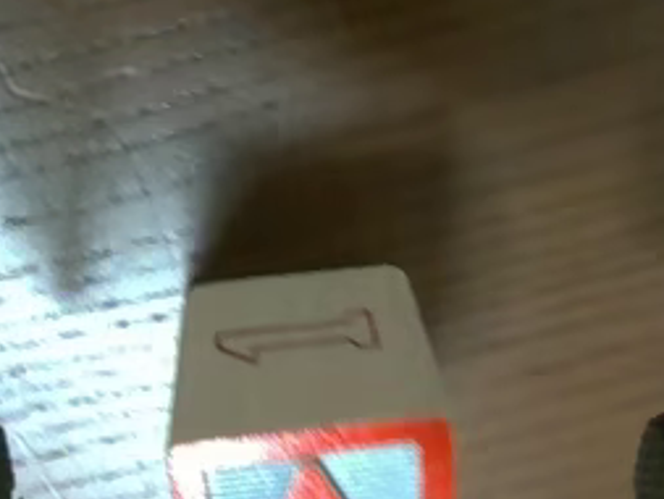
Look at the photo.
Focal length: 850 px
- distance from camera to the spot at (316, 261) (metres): 0.11
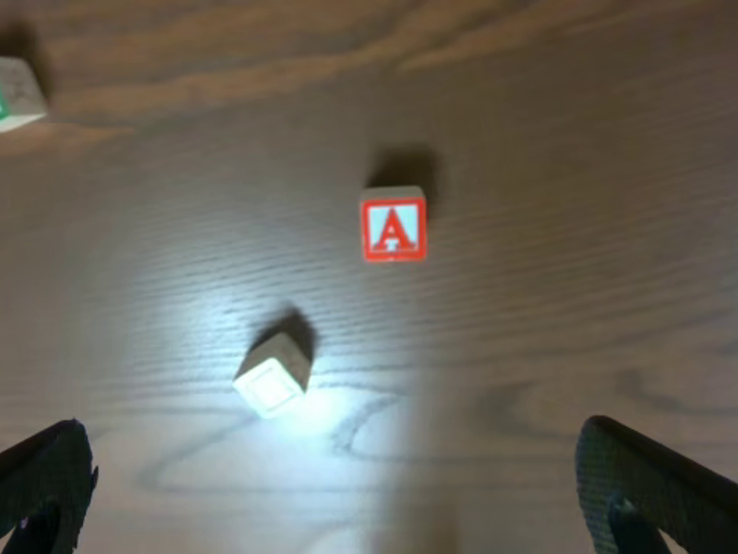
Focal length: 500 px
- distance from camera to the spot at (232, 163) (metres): 0.26
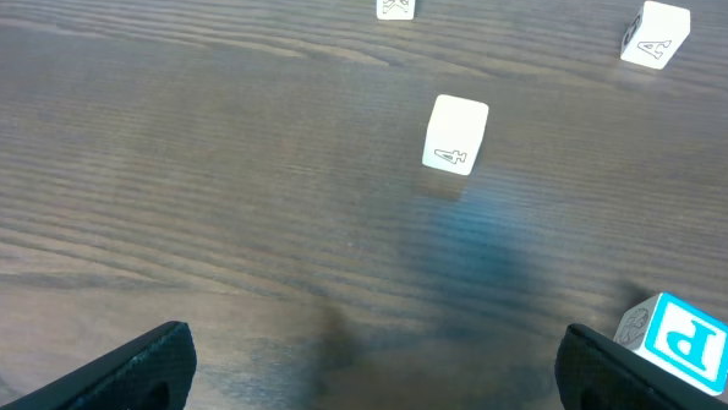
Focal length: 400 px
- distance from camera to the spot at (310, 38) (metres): 0.30
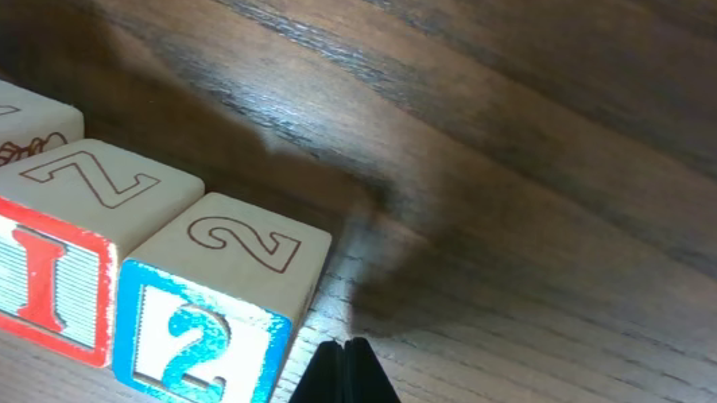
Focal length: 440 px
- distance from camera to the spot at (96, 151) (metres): 0.09
